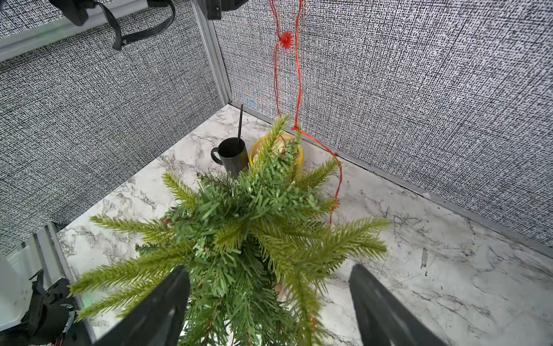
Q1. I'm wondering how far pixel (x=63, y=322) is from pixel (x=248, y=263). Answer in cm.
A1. 53.7cm

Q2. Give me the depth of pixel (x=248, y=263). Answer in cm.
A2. 18.9cm

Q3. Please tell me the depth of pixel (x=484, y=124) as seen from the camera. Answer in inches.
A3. 14.3in

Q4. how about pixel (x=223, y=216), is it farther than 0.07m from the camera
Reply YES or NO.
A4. YES

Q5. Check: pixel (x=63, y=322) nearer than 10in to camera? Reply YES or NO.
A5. NO

